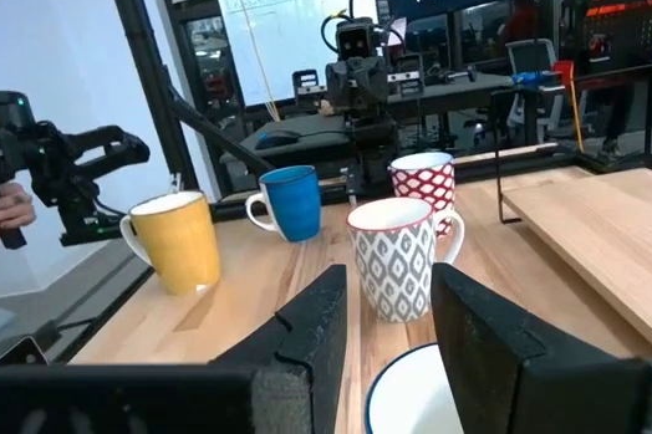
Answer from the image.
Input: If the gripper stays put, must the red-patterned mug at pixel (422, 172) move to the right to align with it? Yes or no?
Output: No
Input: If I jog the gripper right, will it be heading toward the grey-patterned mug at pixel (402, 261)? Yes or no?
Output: Yes
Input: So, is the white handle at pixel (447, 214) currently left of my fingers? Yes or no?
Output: No
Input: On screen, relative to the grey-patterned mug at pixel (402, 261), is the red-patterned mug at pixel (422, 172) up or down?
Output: Up
